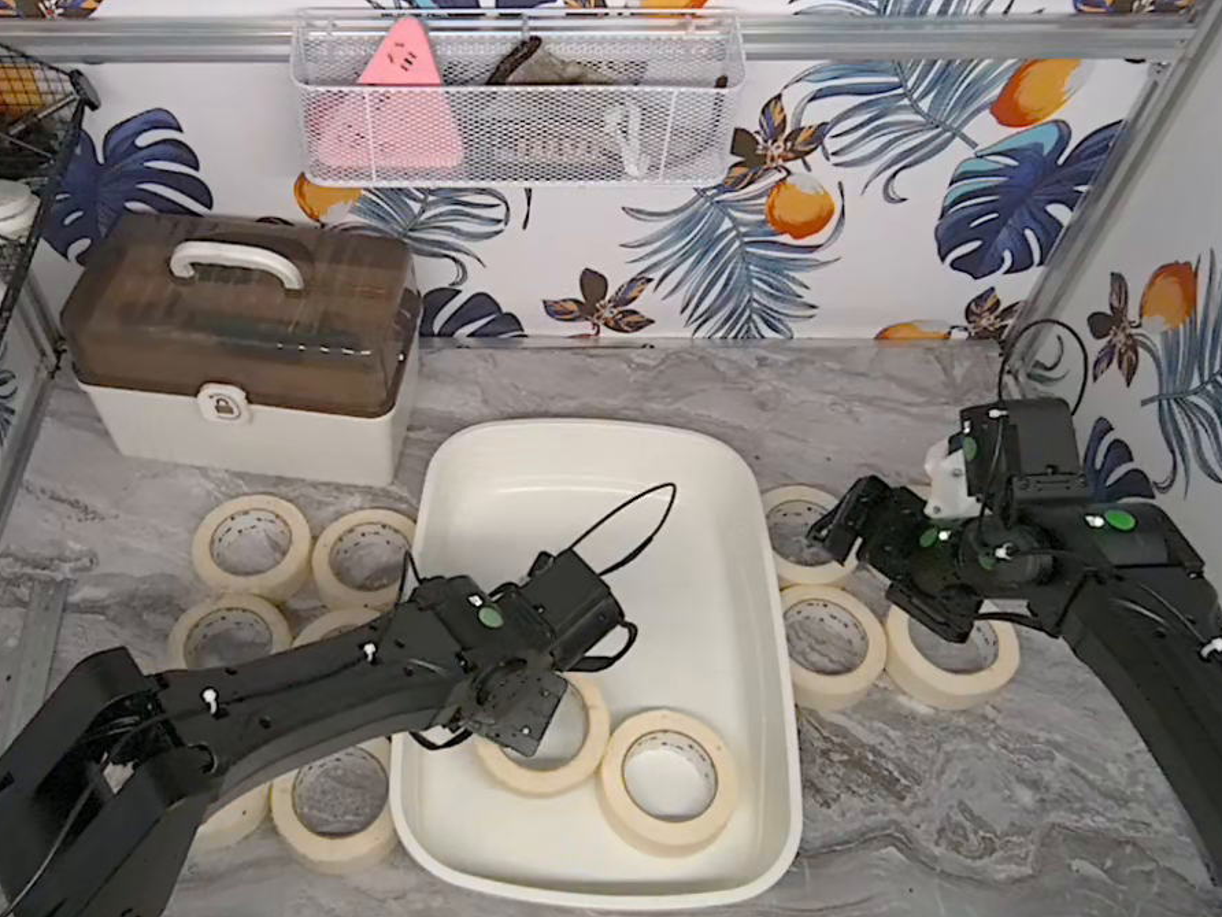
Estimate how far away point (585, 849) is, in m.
0.85
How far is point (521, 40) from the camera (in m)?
0.93
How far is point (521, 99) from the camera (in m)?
0.95
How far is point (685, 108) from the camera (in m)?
0.96
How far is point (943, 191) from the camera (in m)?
1.10
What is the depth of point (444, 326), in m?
1.25
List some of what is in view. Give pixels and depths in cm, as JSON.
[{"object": "pink triangular item", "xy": [400, 119], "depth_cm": 88.6}, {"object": "brown lidded storage case", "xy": [211, 344], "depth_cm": 99.6}]
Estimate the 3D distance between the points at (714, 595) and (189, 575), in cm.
52.1
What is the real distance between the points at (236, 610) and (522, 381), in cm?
43.3
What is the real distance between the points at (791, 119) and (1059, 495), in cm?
54.8
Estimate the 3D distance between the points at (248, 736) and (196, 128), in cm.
75.3
